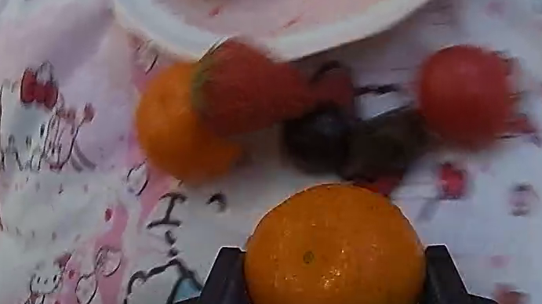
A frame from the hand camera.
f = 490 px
**If one person said the red fruit located at (467, 94) is left of the strawberry located at (244, 86) and another said the strawberry located at (244, 86) is left of the red fruit located at (467, 94), which claim would be right, the second claim or the first claim?**
the second claim

**Moving a pointer rightward across the image, is the strawberry located at (244, 86) reached after the red fruit located at (467, 94)?**
no

